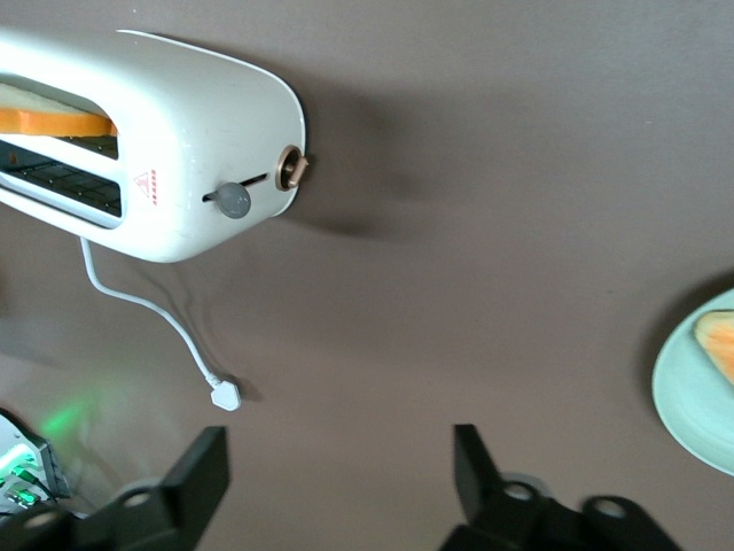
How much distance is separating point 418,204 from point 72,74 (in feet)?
0.866

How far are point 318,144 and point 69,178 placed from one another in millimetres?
202

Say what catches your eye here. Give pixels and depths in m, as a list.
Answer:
- plate (700, 402): 0.369 m
- copper dial (291, 171): 0.374 m
- toaster (161, 138): 0.264 m
- button (234, 200): 0.286 m

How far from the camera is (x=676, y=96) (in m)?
0.302

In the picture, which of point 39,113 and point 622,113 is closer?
point 39,113

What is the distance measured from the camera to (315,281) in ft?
1.528

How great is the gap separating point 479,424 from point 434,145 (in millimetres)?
290

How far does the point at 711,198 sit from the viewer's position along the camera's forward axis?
12.53 inches

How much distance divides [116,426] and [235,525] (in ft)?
0.829

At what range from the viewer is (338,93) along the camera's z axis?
1.243 feet

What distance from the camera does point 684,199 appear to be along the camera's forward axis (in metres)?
0.324

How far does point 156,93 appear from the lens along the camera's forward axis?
0.866ft

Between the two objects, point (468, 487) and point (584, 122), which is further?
point (584, 122)

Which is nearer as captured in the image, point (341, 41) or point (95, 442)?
point (341, 41)

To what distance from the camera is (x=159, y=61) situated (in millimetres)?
304

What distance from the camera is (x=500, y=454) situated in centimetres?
47.3

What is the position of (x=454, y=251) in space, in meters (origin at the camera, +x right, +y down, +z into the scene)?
(0.075, -0.022, 0.401)

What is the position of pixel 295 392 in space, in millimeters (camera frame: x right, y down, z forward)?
(-94, 142, 541)
